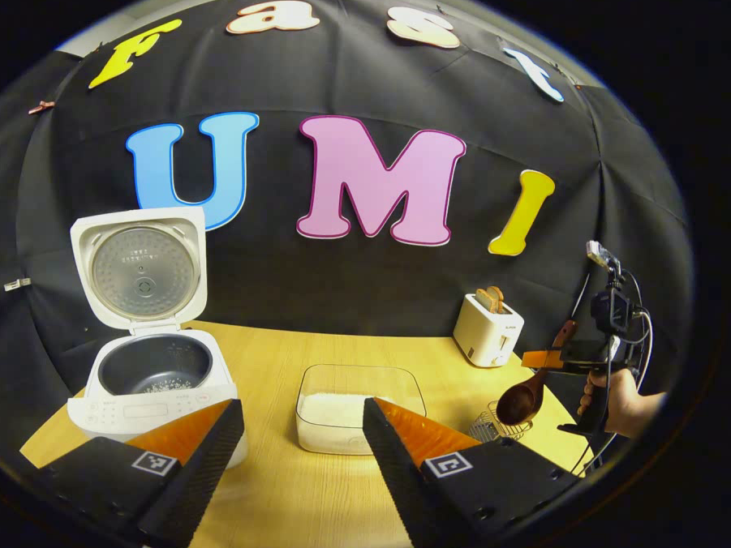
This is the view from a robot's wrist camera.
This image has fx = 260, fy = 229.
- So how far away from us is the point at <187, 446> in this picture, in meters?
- 0.064 m
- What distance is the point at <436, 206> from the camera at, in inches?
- 21.4 in
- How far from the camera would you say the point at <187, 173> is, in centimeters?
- 42.1 cm
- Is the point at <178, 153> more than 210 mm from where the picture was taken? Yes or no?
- yes
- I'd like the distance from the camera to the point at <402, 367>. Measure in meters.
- 0.607 m
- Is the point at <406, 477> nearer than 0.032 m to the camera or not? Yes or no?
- no
